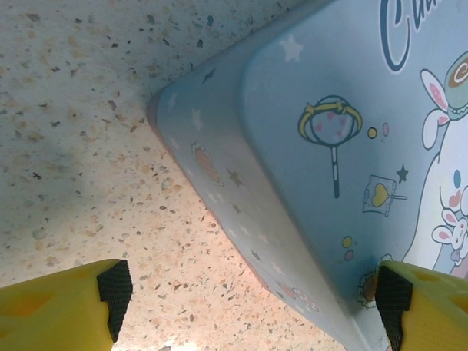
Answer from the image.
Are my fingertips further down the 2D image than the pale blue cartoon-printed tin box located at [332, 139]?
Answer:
Yes.
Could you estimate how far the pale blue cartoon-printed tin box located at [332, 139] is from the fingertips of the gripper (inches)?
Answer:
The fingertips are 1.9 inches from the pale blue cartoon-printed tin box.
